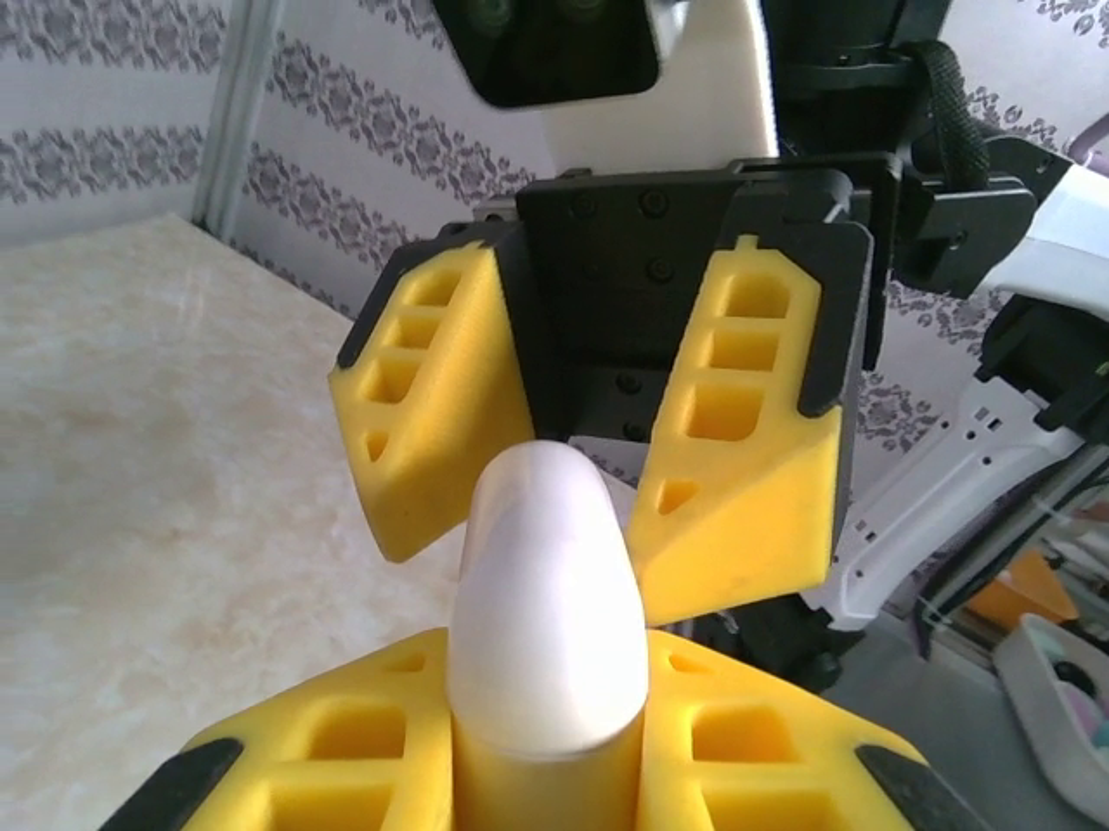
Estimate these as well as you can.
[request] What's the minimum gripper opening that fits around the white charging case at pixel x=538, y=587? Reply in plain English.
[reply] 2.0 cm, roughly.
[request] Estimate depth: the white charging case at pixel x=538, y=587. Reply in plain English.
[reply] About 6.9 cm.
